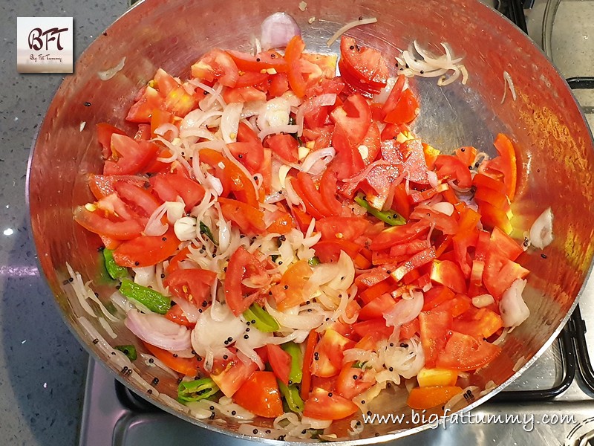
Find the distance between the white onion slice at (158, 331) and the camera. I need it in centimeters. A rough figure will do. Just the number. 34
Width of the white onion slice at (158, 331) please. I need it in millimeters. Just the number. 15
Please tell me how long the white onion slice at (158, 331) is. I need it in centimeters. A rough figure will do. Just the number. 3
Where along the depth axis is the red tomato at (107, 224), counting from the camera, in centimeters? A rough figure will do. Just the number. 35
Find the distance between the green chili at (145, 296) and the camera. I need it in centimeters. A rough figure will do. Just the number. 34
